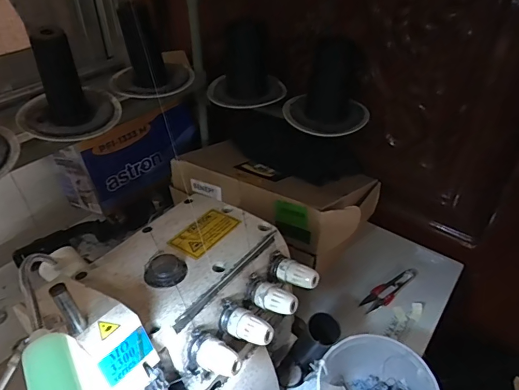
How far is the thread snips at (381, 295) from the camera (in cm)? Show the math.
Edge pixels: (359, 307), (415, 270)
Physical size ≈ 9.4 cm
Size in the image = sqrt((415 - 359)^2 + (307 - 270)^2) = 67 px
Focal length ≈ 400 px
Depth = focal length * physical size / size in the image = 400 * 9.4 / 67 = 56.1 cm
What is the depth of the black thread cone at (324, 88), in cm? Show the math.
Edge pixels: (329, 37), (328, 137)
Physical size ≈ 14.2 cm
Size in the image = sqrt((329 - 328)^2 + (137 - 37)^2) = 100 px
Depth = focal length * physical size / size in the image = 400 * 14.2 / 100 = 56.8 cm
